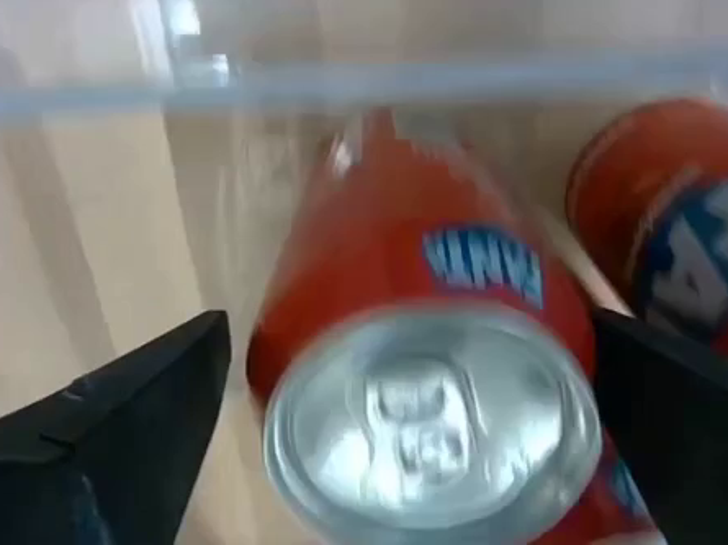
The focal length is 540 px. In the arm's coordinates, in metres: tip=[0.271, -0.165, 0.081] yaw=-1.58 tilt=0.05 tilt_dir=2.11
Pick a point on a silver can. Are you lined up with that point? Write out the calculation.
Silver can: pixel (432, 436)
Where the gripper would land: (417, 340)
Gap right in the image: about 0.001 m
Gap up in the image: about -0.004 m
Image right, in the arm's axes = (cos(yaw), sin(yaw)) = (cos(-1.58), sin(-1.58)) = (-0.009, -1.000)
Image up, in the arm's axes = (-sin(yaw), cos(yaw)) = (1.000, -0.009)
Move = gap right * image right + gap up * image up = 0.001 * (-0.009, -1.000) + (-0.004) * (1.000, -0.009) = (-0.004, -0.001) m
New position = tip + move = (0.271, -0.165) + (-0.004, -0.001) = (0.267, -0.166) m
Distance to move = sqrt((-0.004)^2 + (-0.001)^2) = 0.004 m
Lined up (within 0.02 m)? 0.004 < 0.02, so yes
